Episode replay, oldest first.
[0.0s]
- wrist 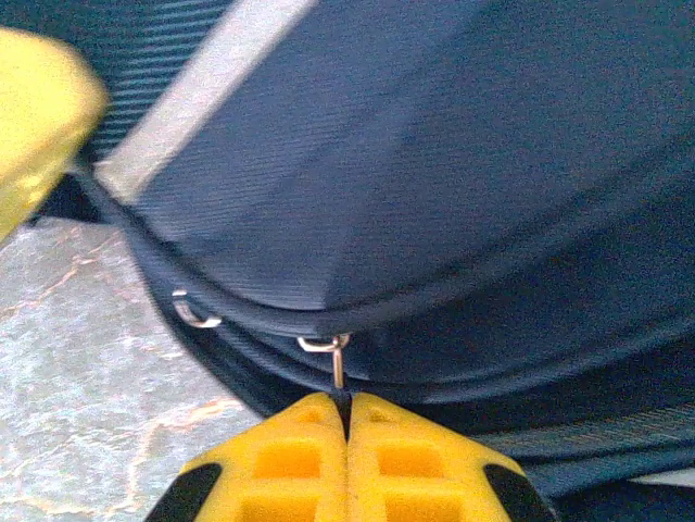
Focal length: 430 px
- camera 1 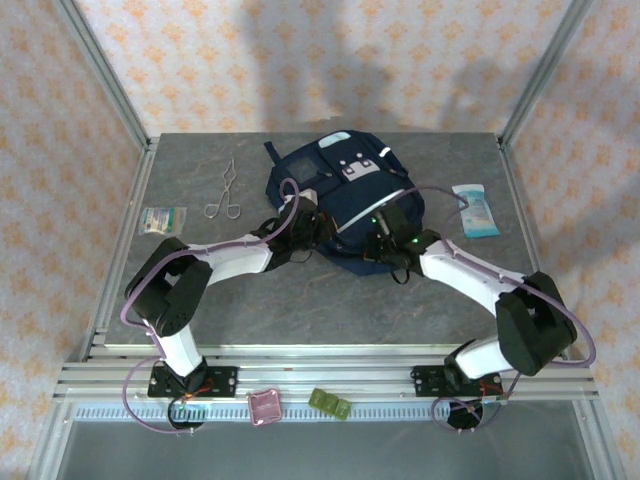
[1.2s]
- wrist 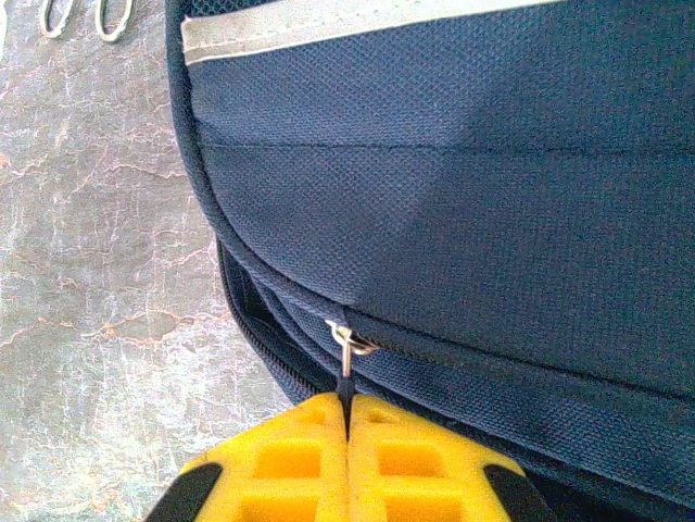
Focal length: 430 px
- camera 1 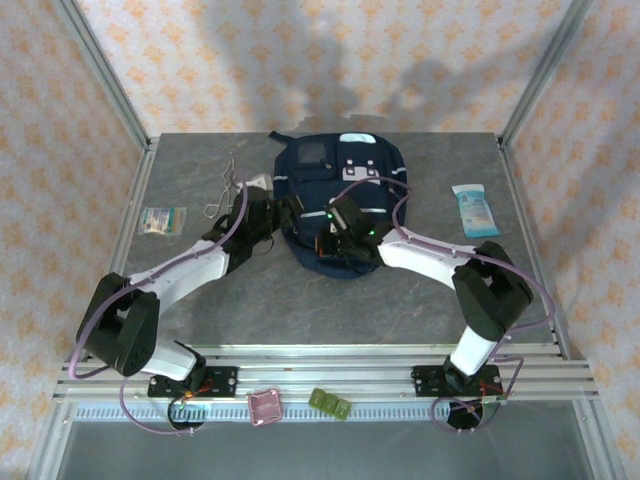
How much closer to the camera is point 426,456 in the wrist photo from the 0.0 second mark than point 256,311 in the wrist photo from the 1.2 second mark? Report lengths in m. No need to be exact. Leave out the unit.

0.07

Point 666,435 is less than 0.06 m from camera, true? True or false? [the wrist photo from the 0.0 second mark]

False.

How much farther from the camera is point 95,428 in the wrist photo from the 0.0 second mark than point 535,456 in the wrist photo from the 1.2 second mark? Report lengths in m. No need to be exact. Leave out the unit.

0.12

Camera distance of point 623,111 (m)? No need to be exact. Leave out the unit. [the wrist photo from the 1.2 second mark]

0.08

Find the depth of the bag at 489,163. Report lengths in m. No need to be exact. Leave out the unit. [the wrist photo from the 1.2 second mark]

0.09

